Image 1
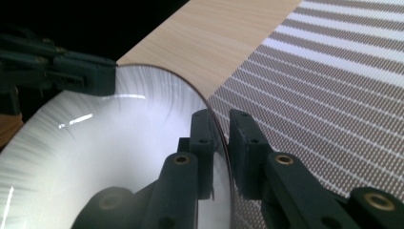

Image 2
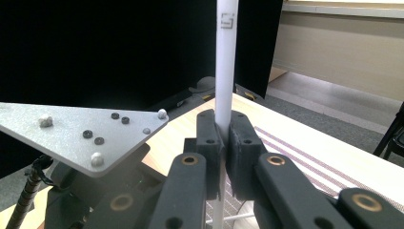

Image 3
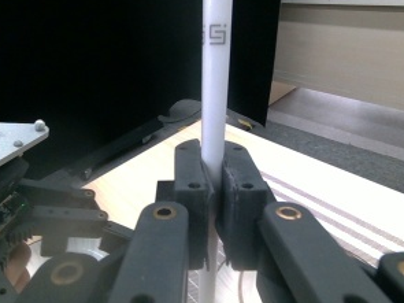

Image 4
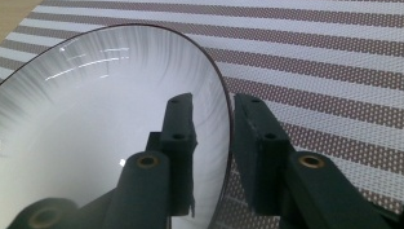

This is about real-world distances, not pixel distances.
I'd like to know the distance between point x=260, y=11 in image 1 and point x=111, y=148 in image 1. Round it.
approximately 22 cm
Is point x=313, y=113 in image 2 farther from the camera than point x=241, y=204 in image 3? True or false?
true
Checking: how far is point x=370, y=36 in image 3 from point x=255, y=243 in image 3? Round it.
approximately 153 cm
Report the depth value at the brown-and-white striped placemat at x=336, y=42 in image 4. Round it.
approximately 17 cm
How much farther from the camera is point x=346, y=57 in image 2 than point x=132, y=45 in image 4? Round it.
110 cm
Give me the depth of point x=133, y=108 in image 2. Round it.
approximately 146 cm
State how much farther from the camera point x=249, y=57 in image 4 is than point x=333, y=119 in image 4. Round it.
approximately 4 cm
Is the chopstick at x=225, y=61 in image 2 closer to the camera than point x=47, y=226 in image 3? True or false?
true
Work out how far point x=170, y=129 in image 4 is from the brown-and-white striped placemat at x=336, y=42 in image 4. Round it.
approximately 14 cm
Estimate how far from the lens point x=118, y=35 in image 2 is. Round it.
approximately 117 cm
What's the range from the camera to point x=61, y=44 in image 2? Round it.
approximately 100 cm
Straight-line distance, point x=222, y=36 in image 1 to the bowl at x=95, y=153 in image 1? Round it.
approximately 18 cm
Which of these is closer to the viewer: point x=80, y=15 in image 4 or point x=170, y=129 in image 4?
point x=170, y=129 in image 4
